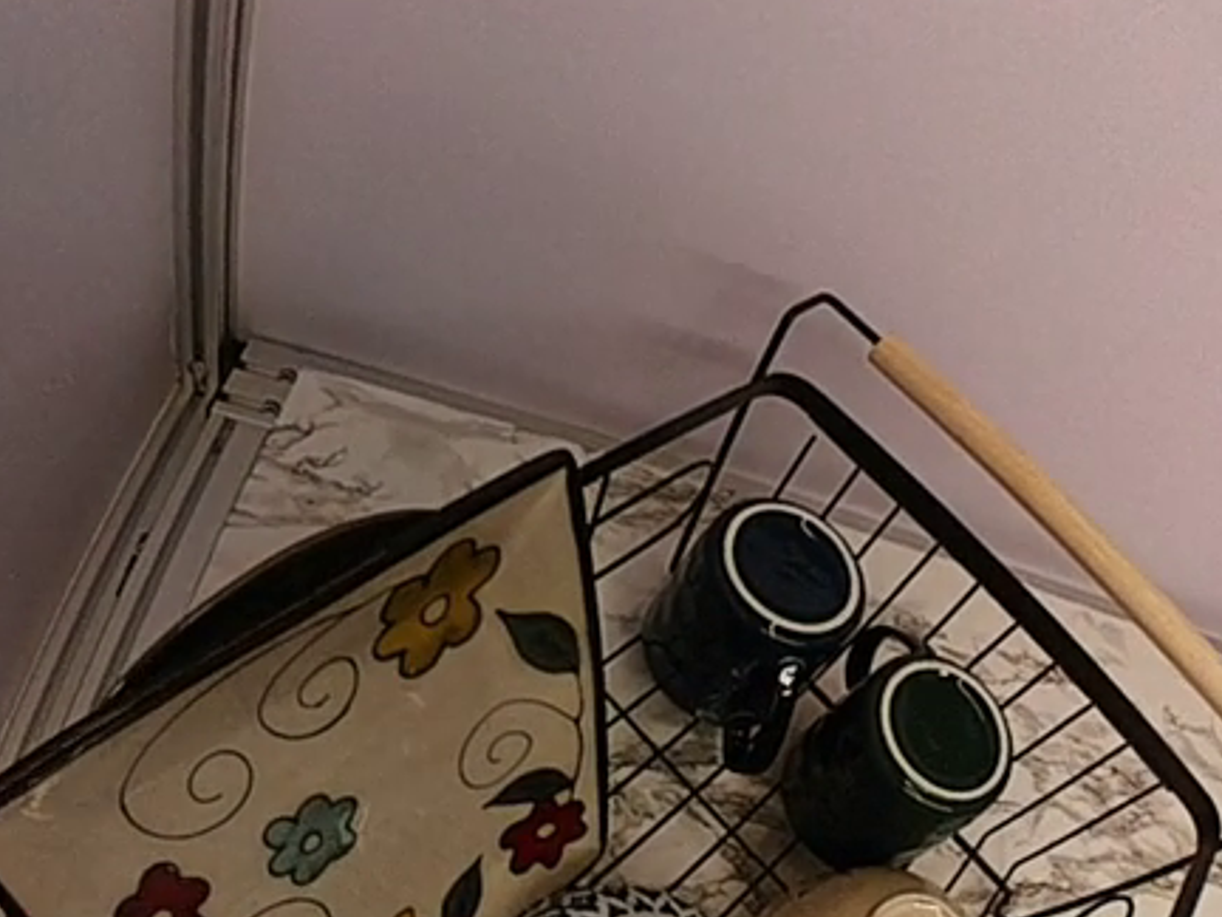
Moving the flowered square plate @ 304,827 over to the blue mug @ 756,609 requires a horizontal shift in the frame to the right.
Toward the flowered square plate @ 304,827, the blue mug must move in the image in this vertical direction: down.
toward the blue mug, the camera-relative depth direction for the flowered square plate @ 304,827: farther
